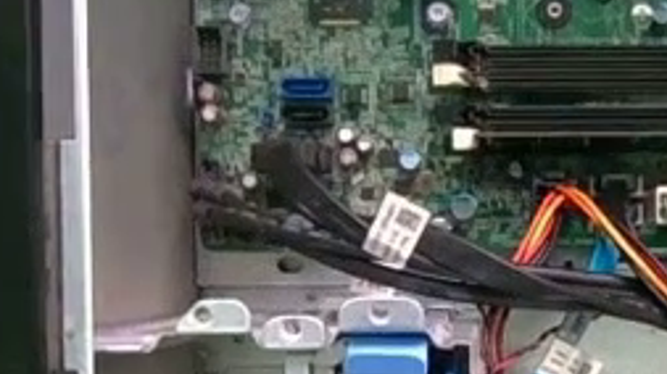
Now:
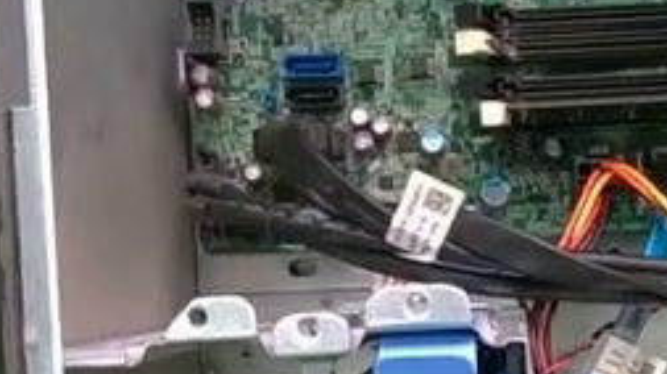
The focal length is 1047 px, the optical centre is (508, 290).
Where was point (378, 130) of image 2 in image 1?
[362, 147]
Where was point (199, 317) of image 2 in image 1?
[203, 314]
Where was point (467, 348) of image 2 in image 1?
[420, 350]
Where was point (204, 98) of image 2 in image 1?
[208, 113]
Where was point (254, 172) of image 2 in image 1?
[250, 180]
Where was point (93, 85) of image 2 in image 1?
[116, 107]
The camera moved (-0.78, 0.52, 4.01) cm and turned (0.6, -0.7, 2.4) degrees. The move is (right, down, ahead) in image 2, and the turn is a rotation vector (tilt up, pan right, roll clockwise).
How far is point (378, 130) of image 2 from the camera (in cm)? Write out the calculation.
In image 1: (362, 147)
Lens distortion: small
Corrected for the turn = (362, 147) rotated by (-0.6, 0.7, -2.4) degrees = (370, 164)
Shift in y = 164 − 130 = 34 px
Pixels from centre = 164 − 290 = -126 px
Depth = (focal length × move down − pixels from centre × move ahead) / shift = (1047 × 0.52 − (-126) × 4.01) / 34 = (544.44 − (-505.26)) / 34 = 1049.7 / 34 = 30.9 cm
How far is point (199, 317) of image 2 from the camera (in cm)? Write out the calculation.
In image 1: (203, 314)
Lens distortion: small
Corrected for the turn = (203, 314) rotated by (-0.6, 0.7, -2.4) degrees = (218, 337)
Shift in y = 337 − 317 = 20 px
Pixels from centre = 337 − 290 = 47 px
Depth = (focal length × move down − pixels from centre × move ahead) / shift = (1047 × 0.52 − 47 × 4.01) / 20 = (544.44 − 188.47) / 20 = 355.97 / 20 = 17.8 cm
